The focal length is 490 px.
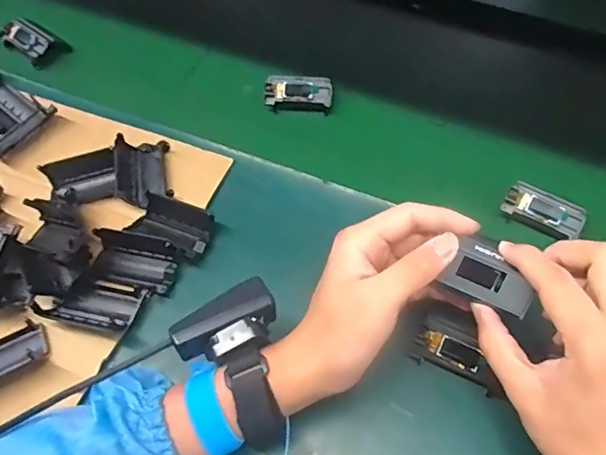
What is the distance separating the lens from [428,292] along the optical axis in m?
0.36

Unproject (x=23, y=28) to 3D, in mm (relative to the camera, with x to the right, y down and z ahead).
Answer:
(-314, -225, 614)

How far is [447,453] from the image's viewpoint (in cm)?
34.2

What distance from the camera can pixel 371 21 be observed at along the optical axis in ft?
2.14

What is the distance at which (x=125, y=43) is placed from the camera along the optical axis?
2.100 feet

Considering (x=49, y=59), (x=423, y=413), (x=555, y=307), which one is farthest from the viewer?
(x=49, y=59)

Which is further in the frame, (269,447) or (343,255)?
(269,447)

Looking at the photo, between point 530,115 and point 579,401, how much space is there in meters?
0.56

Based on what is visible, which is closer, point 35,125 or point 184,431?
point 184,431

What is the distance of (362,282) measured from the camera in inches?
11.87

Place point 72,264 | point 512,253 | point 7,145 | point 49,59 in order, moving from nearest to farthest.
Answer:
point 512,253, point 72,264, point 7,145, point 49,59

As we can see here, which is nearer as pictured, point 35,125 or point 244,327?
point 244,327

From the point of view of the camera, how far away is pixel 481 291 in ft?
1.04

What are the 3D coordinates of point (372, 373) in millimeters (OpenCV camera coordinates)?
(55, 113, 373)

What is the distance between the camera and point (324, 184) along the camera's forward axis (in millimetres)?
465

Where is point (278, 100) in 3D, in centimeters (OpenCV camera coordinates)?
(-2.3, -13.4, 53.3)

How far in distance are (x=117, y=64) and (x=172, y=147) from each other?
8.00 inches

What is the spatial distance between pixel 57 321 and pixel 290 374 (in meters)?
0.22

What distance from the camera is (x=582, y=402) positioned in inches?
9.81

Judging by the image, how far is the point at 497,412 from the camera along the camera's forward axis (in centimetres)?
34.8

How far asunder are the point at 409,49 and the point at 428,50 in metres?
0.03

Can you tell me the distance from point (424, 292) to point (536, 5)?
655 mm

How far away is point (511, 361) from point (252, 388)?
16.3 cm
